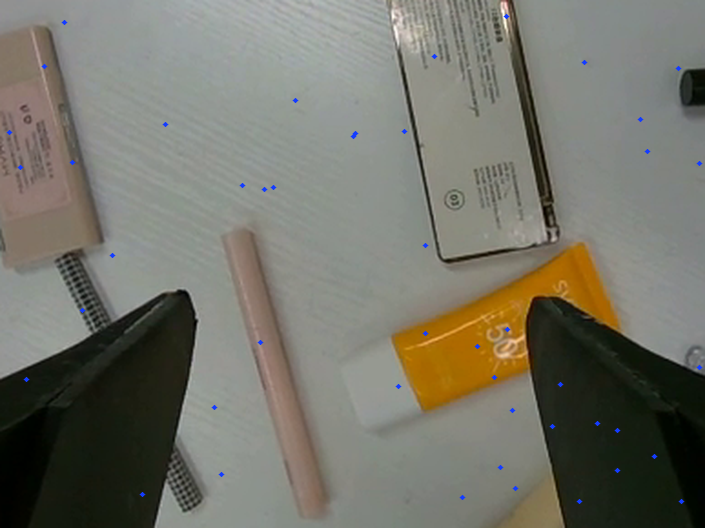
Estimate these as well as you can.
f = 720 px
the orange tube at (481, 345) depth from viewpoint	29.7 cm
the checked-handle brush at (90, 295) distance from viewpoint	32.8 cm
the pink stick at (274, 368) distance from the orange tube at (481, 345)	9.0 cm
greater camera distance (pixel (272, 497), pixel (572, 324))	pixel (272, 497)
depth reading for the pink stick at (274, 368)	31.7 cm
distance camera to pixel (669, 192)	29.9 cm
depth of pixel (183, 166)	32.1 cm
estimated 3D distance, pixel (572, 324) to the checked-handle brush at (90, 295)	25.9 cm
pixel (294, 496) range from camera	32.6 cm
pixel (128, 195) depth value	32.5 cm
